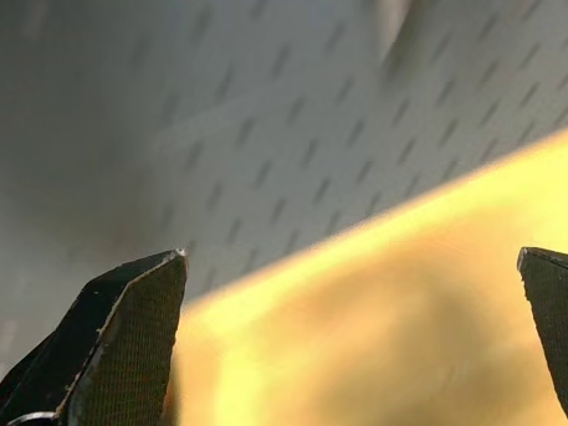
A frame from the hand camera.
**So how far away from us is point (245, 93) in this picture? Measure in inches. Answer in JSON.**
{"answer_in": 7.7}

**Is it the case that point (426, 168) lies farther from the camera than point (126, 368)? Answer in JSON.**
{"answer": true}

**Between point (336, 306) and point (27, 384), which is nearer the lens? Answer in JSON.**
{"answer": "point (27, 384)"}

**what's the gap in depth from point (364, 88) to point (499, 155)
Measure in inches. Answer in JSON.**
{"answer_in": 2.2}

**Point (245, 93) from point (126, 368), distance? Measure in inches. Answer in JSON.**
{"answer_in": 5.6}

